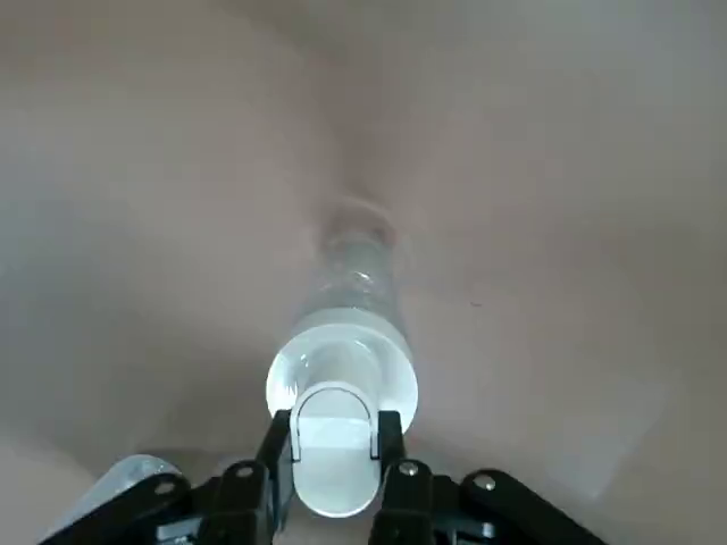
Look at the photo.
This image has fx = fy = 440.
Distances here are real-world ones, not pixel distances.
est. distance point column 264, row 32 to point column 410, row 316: 27 cm.
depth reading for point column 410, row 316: 42 cm.
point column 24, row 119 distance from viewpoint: 37 cm.
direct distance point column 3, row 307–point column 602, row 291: 57 cm.
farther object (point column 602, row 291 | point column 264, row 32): Point column 602, row 291.
